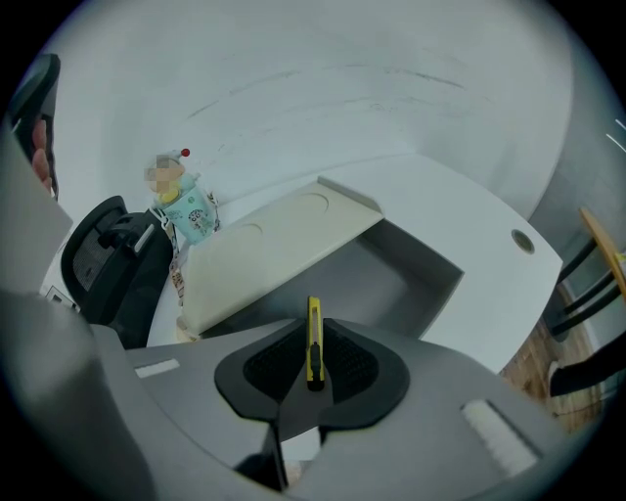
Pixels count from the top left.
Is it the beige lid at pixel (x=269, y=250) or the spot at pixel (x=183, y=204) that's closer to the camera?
beige lid
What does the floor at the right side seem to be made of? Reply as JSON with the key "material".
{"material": "wood"}
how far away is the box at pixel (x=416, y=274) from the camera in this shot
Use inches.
6.3
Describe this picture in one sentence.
A gripper with black fingers holds a yellow and black utility knife in front of an open box with a cream lid on a white table, with a light blue bottle behind it.
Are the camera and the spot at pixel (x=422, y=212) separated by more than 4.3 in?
yes
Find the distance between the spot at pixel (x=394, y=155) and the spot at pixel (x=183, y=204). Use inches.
25.1
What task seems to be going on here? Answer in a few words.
Putting a utility knife into a box
